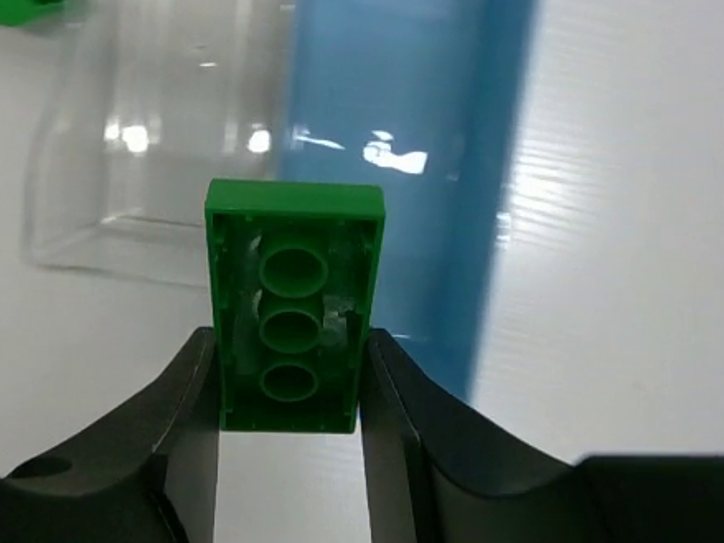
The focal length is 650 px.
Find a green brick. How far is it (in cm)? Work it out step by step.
Location: (292, 306)
Opposite edges: (214, 304), (370, 310)
Apparent size = √((370 - 214)² + (310 - 304)²) = 156 px
Real size ≈ 3.0 cm
Distance = focal length × real size / apparent size = 650 × 3.0 / 156 = 12.5 cm
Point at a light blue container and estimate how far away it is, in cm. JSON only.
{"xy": [424, 88], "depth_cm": 26.2}
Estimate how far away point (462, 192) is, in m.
0.258
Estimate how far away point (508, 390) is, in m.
0.284
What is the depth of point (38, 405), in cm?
29.3
